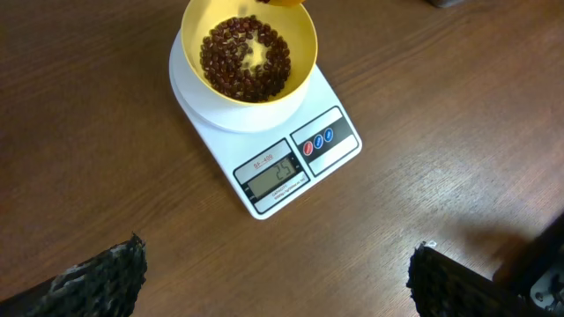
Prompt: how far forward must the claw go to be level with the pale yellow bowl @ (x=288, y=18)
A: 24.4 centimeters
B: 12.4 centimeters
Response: A

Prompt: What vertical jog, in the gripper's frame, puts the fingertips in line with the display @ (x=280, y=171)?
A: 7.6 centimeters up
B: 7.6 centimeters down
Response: B

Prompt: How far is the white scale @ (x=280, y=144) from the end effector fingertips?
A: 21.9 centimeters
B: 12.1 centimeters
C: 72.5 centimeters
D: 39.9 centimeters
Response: A

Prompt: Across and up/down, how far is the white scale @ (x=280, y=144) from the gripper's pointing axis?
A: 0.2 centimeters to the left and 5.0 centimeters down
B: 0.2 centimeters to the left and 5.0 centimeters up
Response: A

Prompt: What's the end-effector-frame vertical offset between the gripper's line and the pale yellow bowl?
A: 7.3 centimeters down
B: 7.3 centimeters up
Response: B

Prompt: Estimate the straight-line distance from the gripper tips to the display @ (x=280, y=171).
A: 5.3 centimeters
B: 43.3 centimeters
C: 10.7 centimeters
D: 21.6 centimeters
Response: D

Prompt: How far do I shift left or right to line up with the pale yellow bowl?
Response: 0.6 centimeters to the right

